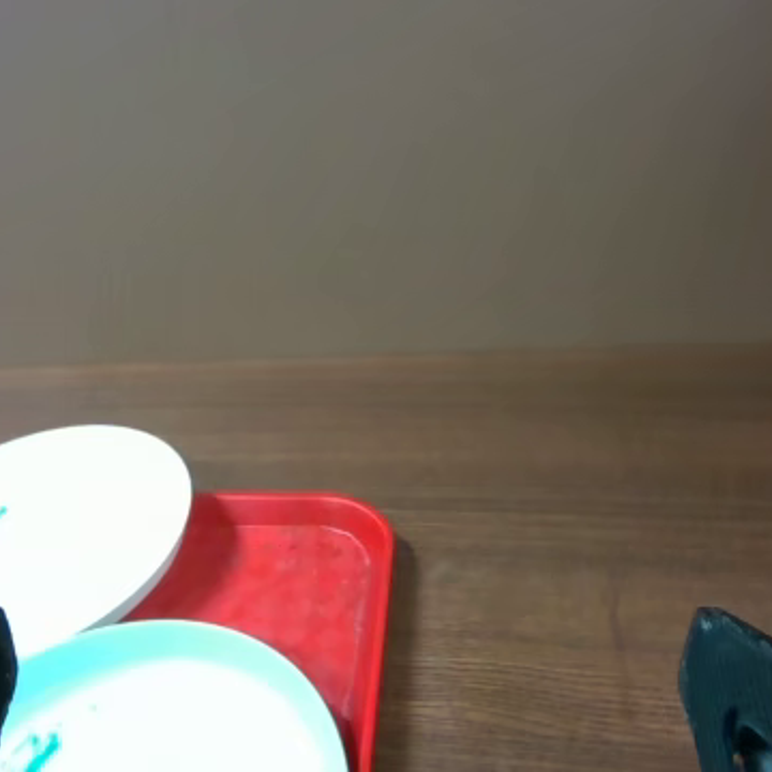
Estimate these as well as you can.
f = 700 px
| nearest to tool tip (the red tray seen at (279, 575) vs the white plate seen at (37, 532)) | The red tray. |
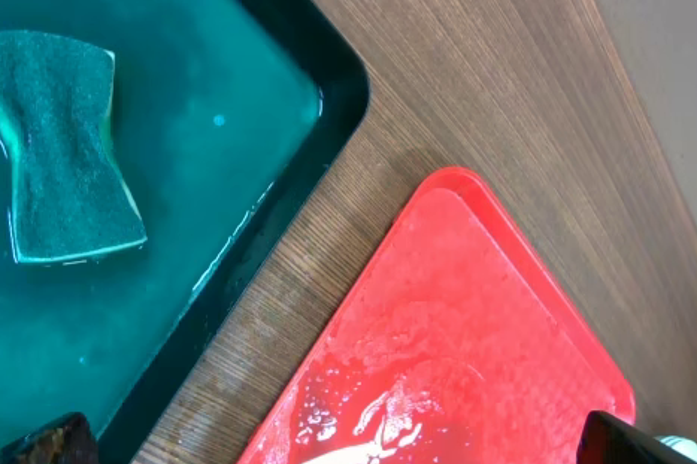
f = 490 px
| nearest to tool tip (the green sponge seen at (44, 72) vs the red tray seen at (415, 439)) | The green sponge. |
